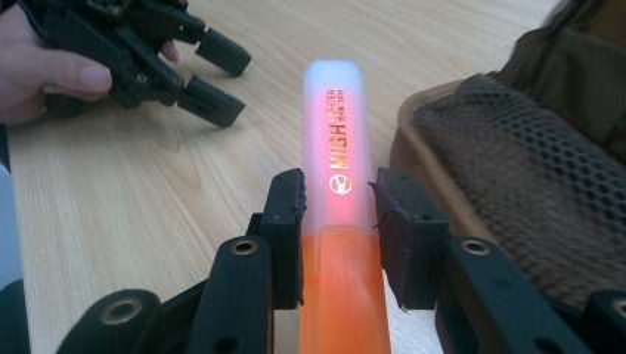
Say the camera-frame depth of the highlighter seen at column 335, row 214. 85 mm
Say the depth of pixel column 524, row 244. 115 mm
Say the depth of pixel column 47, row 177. 215 mm
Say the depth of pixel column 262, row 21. 351 mm
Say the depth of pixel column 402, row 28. 321 mm
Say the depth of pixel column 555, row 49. 172 mm
